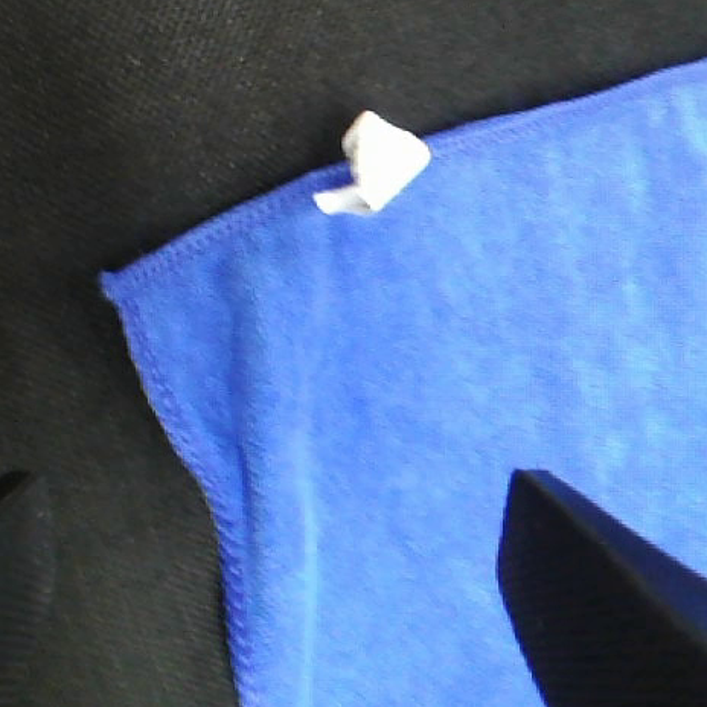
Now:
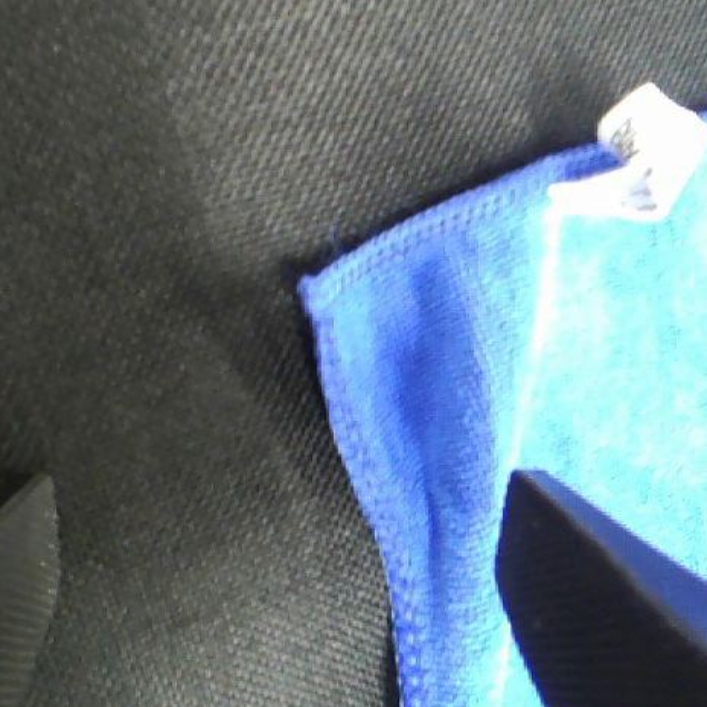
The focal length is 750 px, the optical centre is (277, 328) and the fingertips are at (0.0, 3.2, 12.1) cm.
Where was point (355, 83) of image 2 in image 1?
[151, 118]
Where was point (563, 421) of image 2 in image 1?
[354, 384]
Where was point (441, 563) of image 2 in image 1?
[250, 503]
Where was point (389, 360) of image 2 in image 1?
[193, 336]
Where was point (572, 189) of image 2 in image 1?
[333, 197]
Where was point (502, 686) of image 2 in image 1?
[301, 601]
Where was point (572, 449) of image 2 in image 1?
[366, 408]
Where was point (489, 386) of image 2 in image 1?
[273, 355]
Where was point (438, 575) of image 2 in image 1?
[249, 513]
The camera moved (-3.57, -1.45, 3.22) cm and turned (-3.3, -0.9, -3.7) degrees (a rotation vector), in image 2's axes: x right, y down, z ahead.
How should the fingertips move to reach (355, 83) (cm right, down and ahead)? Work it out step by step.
Match in image 1: (151, 118)
Lens distortion: small
Corrected for the turn = (151, 118) rotated by (3.3, 0.9, 3.7) degrees = (176, 64)
Disparity in x = 176 - 355 = -179 px
Pixels from centre = 176 - 277 = -101 px
Depth = (focal length · move right - pixels from centre · move ahead) / disparity = (750 · (-3.57) - (-101) · 3.22) / (-179) = (-2677.5 - (-325.22)) / (-179) = -2352.28 / (-179) = 13.1 cm
Right of the camera = (x - centre x) · depth / focal length = (355 - 277) · 13.1 / 750 = 1.4 cm
Down from the camera = (y - centre y) · depth / focal length = (83 - 328) · 13.1 / 750 = -4.3 cm
From the fingertips = (right, down, depth) - fingertips = (1.4, -4.3, 13.1) - (0.0, 3.2, 12.1) = (1.4, -7.5, 1.0) cm
Between the fingers? no
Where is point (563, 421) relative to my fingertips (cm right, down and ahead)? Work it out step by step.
Match in image 1: (354, 384)
Lens distortion: small
Corrected for the turn = (354, 384) rotated by (3.3, 0.9, 3.7) degrees = (363, 346)
Disparity in x = 363 - 563 = -200 px
Pixels from centre = 363 - 277 = 86 px
Depth = (focal length · move right - pixels from centre · move ahead) / disparity = (750 · (-3.57) - 86 · 3.22) / (-200) = (-2677.5 - 276.92) / (-200) = -2954.42 / (-200) = 14.8 cm
Right of the camera = (x - centre x) · depth / focal length = (563 - 277) · 14.8 / 750 = 5.6 cm
Down from the camera = (y - centre y) · depth / focal length = (421 - 328) · 14.8 / 750 = 1.8 cm
From the fingertips = (right, down, depth) - fingertips = (5.6, 1.8, 14.8) - (0.0, 3.2, 12.1) = (5.6, -1.4, 2.7) cm
Between the fingers? no
